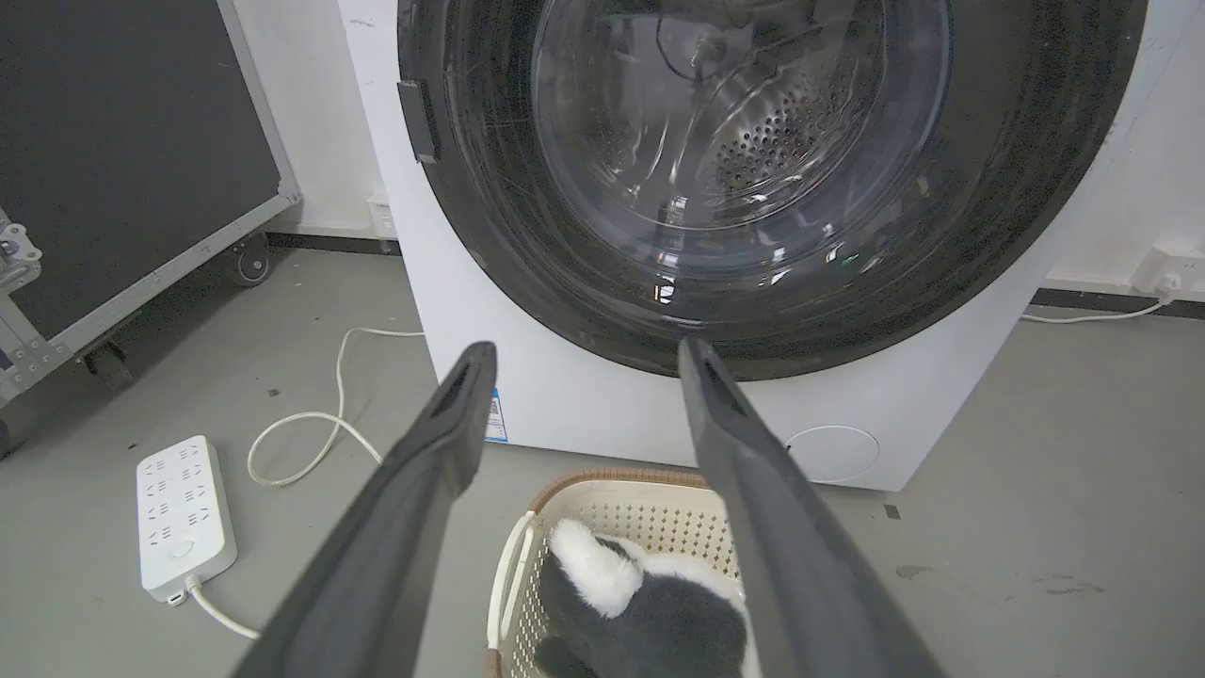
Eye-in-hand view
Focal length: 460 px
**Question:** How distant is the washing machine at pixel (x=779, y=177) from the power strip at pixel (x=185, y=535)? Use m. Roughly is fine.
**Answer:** 0.79 meters

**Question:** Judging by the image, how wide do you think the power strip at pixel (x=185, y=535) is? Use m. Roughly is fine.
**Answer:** 0.11 meters

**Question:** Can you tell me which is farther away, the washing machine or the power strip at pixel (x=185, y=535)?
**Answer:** The power strip

